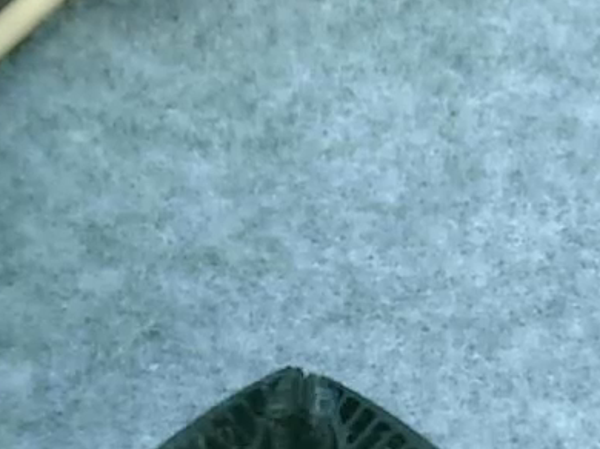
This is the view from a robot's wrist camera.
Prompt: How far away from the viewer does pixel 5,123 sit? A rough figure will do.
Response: Roughly 14cm.

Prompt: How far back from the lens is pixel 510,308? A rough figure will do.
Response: It's 14cm away.

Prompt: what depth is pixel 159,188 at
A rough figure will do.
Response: 14cm from the camera.

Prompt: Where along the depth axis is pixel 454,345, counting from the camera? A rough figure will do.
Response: I'd say 14cm.

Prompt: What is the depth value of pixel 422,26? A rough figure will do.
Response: Its depth is about 15cm.

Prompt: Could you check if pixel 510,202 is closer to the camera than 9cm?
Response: no

